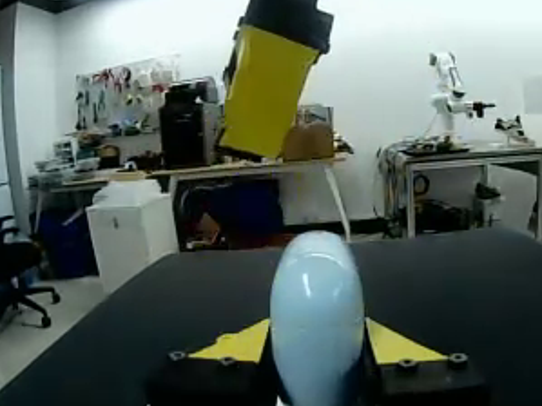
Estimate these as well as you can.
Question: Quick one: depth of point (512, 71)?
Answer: 101.9 inches.

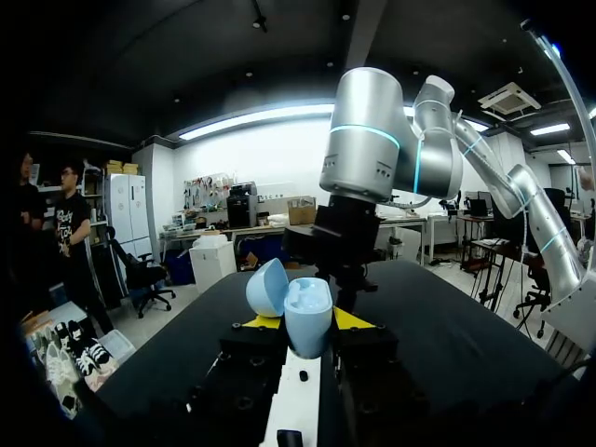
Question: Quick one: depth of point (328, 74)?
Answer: 91.4 inches.

